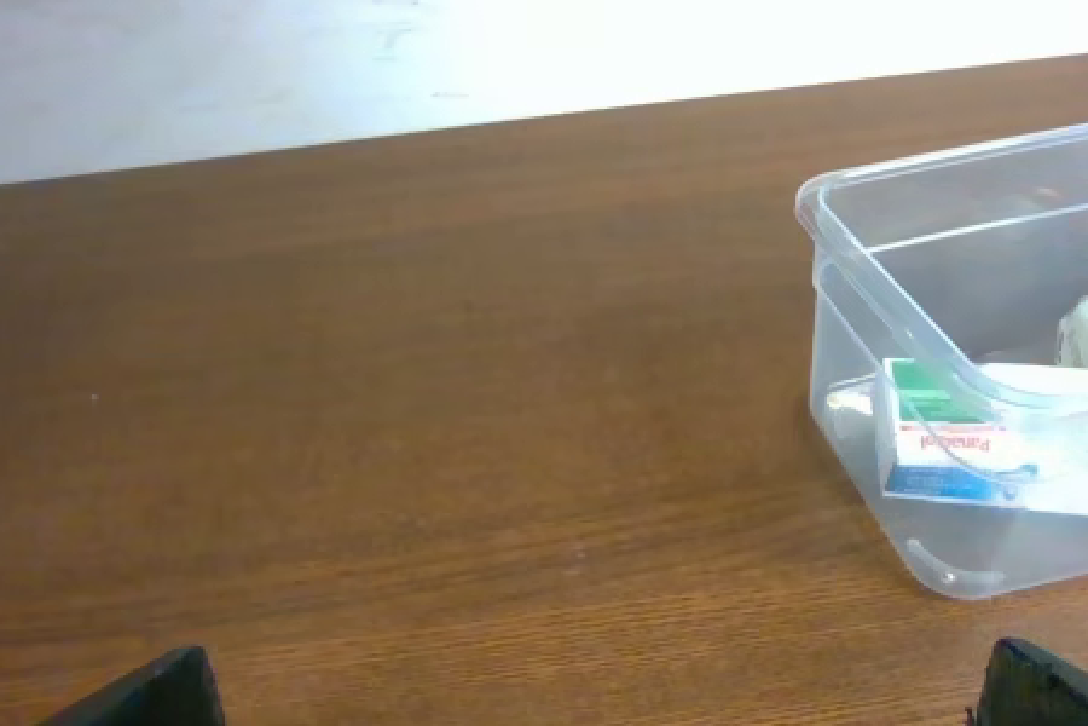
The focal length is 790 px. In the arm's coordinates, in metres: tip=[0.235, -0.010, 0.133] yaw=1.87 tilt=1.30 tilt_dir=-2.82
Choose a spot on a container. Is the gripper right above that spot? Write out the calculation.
Container: pixel (973, 235)
Where the gripper would land: below the picture
Gap right in the picture: about 0.137 m
Gap up in the picture: about 0.229 m
Picture right, in the arm's axes = (cos(yaw), sin(yaw)) = (cos(1.87), sin(1.87)) = (-0.295, 0.956)
Picture up, in the arm's axes = (-sin(yaw), cos(yaw)) = (-0.956, -0.295)
Move = gap right * picture right + gap up * picture up = 0.137 * (-0.295, 0.956) + 0.229 * (-0.956, -0.295) = (-0.259, 0.063) m
Target = tip + move = (0.235, -0.010) + (-0.259, 0.063) = (-0.024, 0.053) m
Length of the move = sqrt((-0.259)^2 + 0.063^2) = 0.267 m
Lined up (within 0.02 m)? 0.267 >= 0.02, so no
